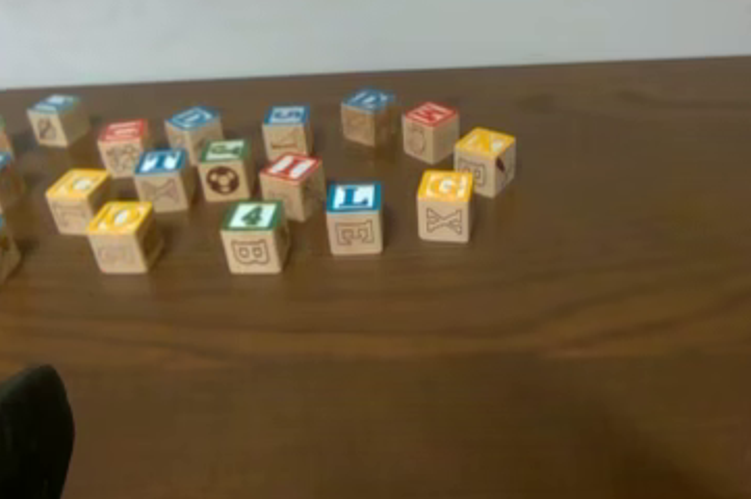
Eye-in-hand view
If the camera image is displayed rotated a half-turn, which side, left or right, would the cube @ (x=254, y=235) be on relative to the yellow block @ (x=444, y=186)?
=> Right
Which direction in the camera image, right or left, would you advise sending the gripper so it ends up farther from the cube @ (x=254, y=235)?
=> Right
